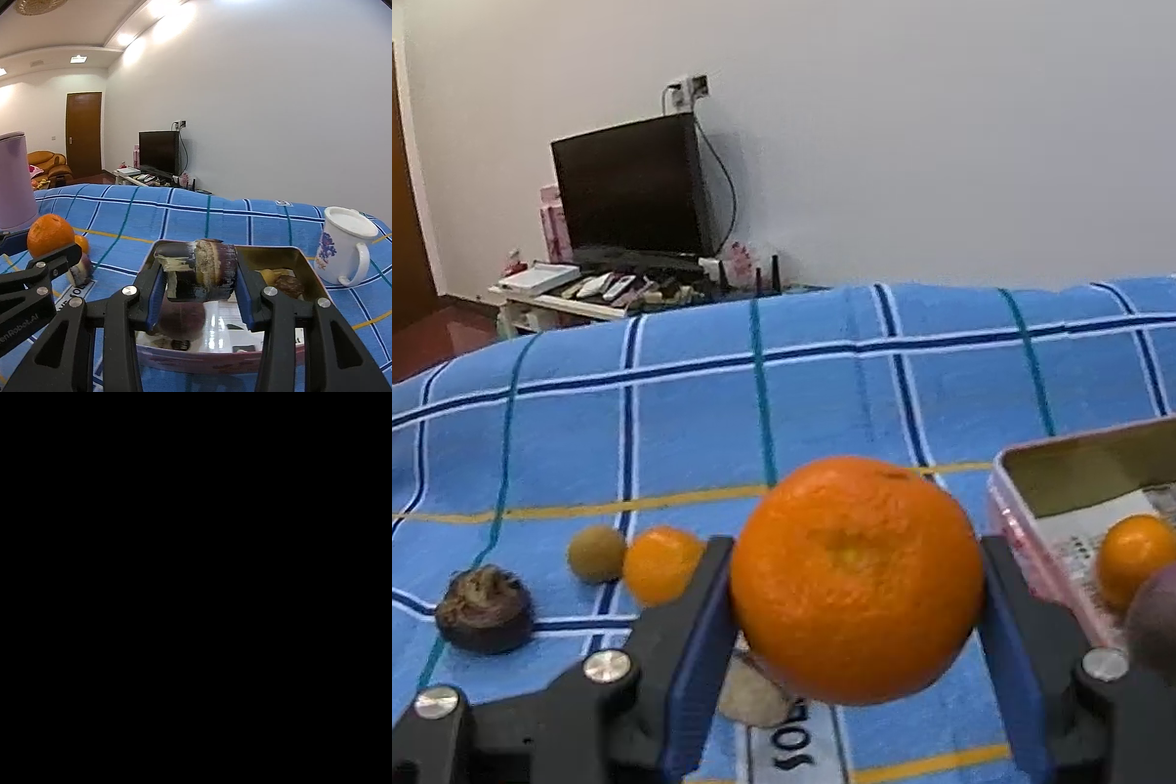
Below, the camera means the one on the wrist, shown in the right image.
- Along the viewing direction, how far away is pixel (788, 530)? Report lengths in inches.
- Estimated at 3.8 in.
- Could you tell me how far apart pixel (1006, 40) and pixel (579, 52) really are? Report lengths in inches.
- They're about 65.4 in apart.
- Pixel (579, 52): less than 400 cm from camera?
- yep
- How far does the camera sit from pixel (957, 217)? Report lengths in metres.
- I'd estimate 1.340 m.
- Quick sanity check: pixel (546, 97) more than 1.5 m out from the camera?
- yep
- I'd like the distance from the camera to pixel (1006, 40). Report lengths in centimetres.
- Looks like 106.8 cm.
